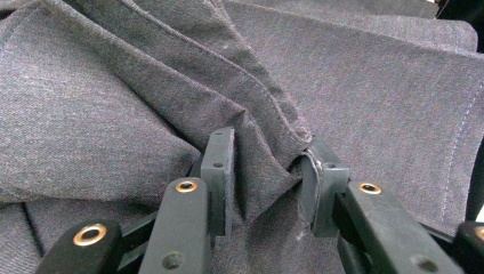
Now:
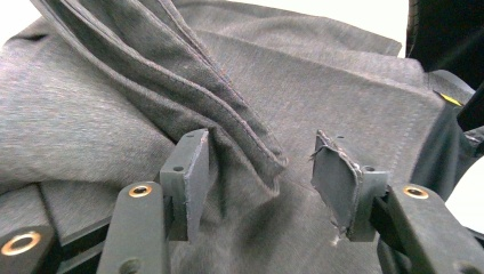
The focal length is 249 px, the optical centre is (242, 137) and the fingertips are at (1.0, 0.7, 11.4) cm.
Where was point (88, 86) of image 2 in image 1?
[80, 74]
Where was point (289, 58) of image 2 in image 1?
[317, 26]
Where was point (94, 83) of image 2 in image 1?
[87, 71]
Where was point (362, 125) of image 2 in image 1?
[411, 103]
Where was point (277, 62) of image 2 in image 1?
[303, 31]
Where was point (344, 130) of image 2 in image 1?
[387, 111]
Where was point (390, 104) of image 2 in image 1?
[447, 75]
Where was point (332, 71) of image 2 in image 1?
[373, 38]
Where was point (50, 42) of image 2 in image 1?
[20, 18]
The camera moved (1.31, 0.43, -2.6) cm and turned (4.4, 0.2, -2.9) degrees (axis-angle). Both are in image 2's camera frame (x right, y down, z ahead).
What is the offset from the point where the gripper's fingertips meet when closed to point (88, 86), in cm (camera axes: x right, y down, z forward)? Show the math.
Match in image 1: (80, 74)
Lens distortion: small
With the camera's turn undone = (80, 74) rotated by (-4.4, -0.2, 2.9) degrees = (84, 86)
Shift in x = 84 - 88 = -4 px, too small to triangulate
Estimated depth ~ 10.3 cm
Right of the camera = (x - centre x) * depth / focal length = (88 - 242) * 10.3 / 249 = -6.4 cm
Down from the camera = (y - centre y) * depth / focal length = (86 - 137) * 10.3 / 249 = -2.1 cm
Offset = (right, down, depth) - fingertips = (-6.4, -2.1, 10.3) - (1.0, 0.7, 11.4) = (-7.4, -2.8, -1.1) cm
Would the fingertips close on that exact spot? no
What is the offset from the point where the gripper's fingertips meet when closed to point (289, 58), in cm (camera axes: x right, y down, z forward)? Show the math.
Match in image 1: (317, 26)
Lens distortion: small
With the camera's turn undone = (317, 26) rotated by (-4.4, -0.2, 2.9) degrees = (319, 52)
Shift in x = 319 - 289 = 30 px
Pixels from centre = 319 - 242 = 77 px
Depth = (focal length * move right - pixels from centre * move ahead) / shift = (249 * 1.31 - 77 * (-2.6)) / 30 = (326.19 - (-200.2)) / 30 = 526.39 / 30 = 17.5 cm
Right of the camera = (x - centre x) * depth / focal length = (289 - 242) * 17.5 / 249 = 3.3 cm
Down from the camera = (y - centre y) * depth / focal length = (58 - 137) * 17.5 / 249 = -5.6 cm
Offset = (right, down, depth) - fingertips = (3.3, -5.6, 17.5) - (1.0, 0.7, 11.4) = (2.3, -6.3, 6.1) cm
Would the fingertips close on that exact spot? no
